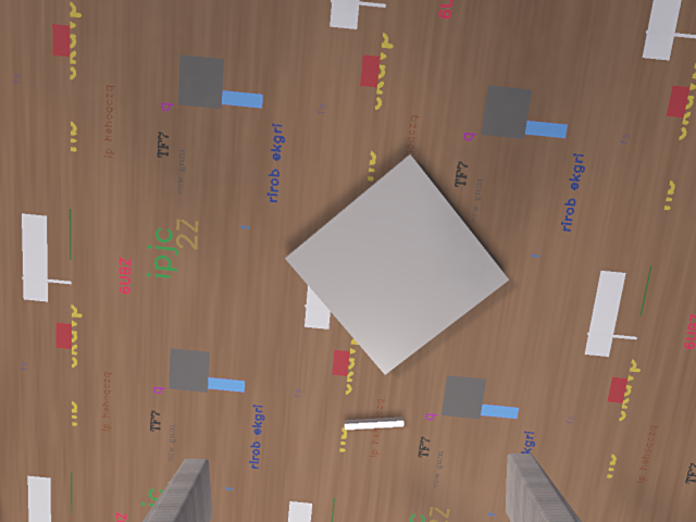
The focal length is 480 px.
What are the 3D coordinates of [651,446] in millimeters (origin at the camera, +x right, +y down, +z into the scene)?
(169, 103, 270)

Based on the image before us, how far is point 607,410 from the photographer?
0.267 metres

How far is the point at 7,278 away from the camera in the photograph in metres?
0.259

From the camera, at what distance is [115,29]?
0.236m

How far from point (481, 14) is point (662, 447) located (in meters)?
0.251

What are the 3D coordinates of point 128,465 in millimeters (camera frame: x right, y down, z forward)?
(-125, 117, 278)

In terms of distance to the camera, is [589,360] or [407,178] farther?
[589,360]

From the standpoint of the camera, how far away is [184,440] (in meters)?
0.274

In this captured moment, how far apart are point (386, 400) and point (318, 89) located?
6.62 inches

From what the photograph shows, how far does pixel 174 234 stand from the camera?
0.831 ft

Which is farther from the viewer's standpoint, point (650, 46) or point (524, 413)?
point (524, 413)

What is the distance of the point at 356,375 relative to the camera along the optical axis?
26.6cm

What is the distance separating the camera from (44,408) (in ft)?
0.892

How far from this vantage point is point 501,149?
24.3cm

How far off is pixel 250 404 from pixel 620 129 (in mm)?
240

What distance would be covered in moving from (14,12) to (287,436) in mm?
257

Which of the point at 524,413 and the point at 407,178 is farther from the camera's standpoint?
the point at 524,413
